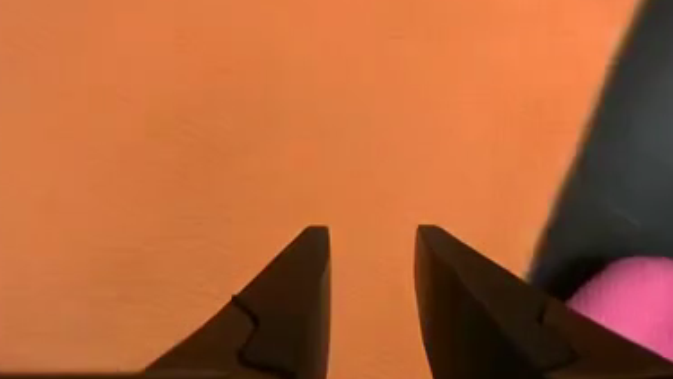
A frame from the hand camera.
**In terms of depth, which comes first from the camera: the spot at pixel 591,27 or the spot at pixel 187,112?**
The spot at pixel 187,112, it seems.

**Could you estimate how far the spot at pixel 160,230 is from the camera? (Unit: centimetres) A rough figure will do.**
It's roughly 14 cm from the lens.

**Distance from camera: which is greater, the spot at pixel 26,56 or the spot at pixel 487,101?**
It would be the spot at pixel 487,101.

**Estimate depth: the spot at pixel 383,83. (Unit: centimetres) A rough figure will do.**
Close to 16 cm.

